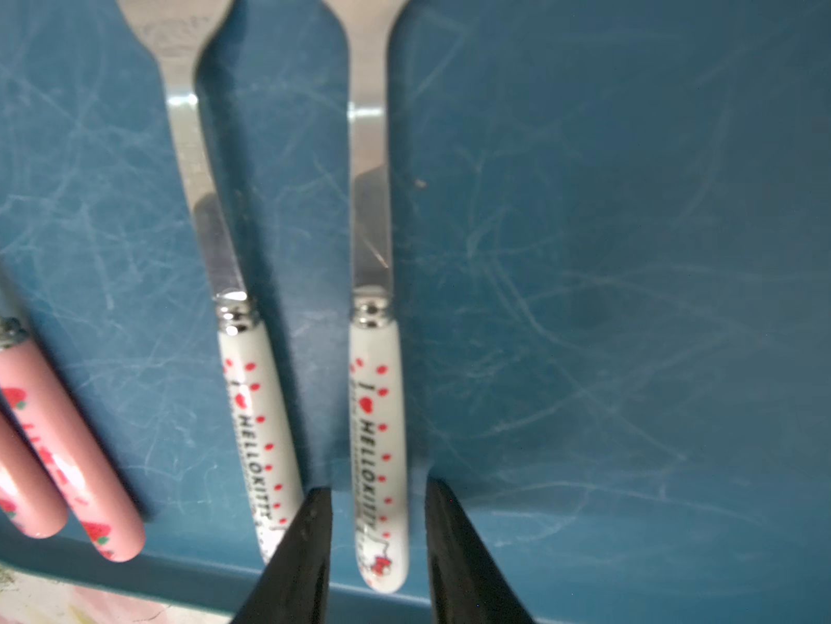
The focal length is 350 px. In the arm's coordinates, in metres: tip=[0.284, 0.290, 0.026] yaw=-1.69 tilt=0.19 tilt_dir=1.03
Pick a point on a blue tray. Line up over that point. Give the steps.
Blue tray: pixel (637, 152)
Going straight down, the gripper lands at: (377, 505)
Offset right in the image ≈ 0.042 m
Offset up in the image ≈ 0.084 m
Image right, in the arm's axes = (cos(yaw), sin(yaw)) = (cos(-1.69), sin(-1.69)) = (-0.119, -0.993)
Image up, in the arm's axes = (-sin(yaw), cos(yaw)) = (0.993, -0.119)
Move = offset right × image right + offset up × image up = 0.042 × (-0.119, -0.993) + 0.084 × (0.993, -0.119) = (0.078, -0.052) m
New position = tip + move = (0.284, 0.290) + (0.078, -0.052) = (0.362, 0.238) m
Length of the move = √(0.078² + (-0.052)²) = 0.094 m
Lined up to begin with (within 0.02 m)? 0.094 ≥ 0.02, so no
